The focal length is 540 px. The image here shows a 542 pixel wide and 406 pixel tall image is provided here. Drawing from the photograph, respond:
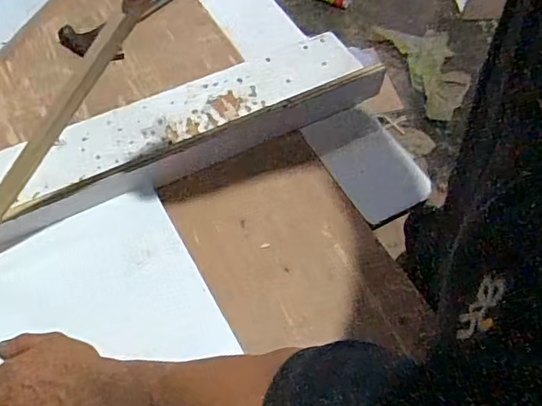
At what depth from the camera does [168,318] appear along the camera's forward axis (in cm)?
60.3

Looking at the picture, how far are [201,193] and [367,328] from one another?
0.911 feet

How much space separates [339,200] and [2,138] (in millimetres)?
473

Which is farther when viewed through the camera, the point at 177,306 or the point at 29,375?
the point at 177,306

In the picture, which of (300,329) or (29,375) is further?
(300,329)

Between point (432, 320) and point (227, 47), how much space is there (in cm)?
52.5

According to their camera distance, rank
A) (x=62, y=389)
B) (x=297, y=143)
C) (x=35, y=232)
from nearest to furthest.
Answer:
(x=62, y=389)
(x=35, y=232)
(x=297, y=143)

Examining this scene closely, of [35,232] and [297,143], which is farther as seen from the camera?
[297,143]

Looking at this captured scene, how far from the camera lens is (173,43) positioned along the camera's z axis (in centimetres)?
85.2

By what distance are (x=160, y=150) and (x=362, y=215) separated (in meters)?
0.28

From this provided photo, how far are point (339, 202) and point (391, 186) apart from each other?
0.08 meters

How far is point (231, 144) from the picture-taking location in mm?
731

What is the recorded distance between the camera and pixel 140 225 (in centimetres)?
66.1

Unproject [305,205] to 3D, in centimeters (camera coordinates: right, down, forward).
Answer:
(4.5, 0.4, 70.4)

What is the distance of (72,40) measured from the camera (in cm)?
82.9

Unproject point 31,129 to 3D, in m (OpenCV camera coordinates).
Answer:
(-0.339, -0.105, 0.761)

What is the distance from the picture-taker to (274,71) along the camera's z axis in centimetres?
81.2

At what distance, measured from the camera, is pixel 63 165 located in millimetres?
706

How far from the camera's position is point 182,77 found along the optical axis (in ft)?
2.76

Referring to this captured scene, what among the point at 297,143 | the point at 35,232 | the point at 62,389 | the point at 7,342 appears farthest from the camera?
the point at 297,143

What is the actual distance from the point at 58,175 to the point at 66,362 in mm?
270

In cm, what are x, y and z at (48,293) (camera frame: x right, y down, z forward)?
(-25.2, 10.3, 60.8)

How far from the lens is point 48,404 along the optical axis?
0.51 metres
